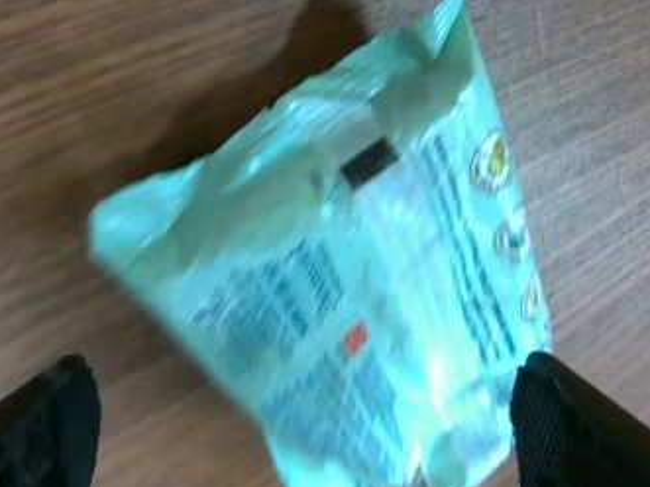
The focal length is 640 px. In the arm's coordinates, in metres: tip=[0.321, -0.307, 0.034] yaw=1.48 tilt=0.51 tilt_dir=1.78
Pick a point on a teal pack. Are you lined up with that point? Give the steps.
Teal pack: at (323, 256)
Where the gripper would land: (251, 325)
Gap right in the picture ≈ 0.013 m
Gap up in the picture ≈ 0.012 m
Picture right, in the arm's axes = (cos(yaw), sin(yaw)) = (cos(1.48), sin(1.48)) = (0.091, 0.996)
Picture up, in the arm's axes = (-sin(yaw), cos(yaw)) = (-0.996, 0.091)
Move = gap right × picture right + gap up × picture up = 0.013 × (0.091, 0.996) + 0.012 × (-0.996, 0.091) = (-0.011, 0.014) m
Goal = tip + move = (0.321, -0.307) + (-0.011, 0.014) = (0.310, -0.293) m
Length of the move = √((-0.011)² + 0.014²) = 0.018 m
Lined up (within 0.02 m)? 0.018 < 0.02, so yes
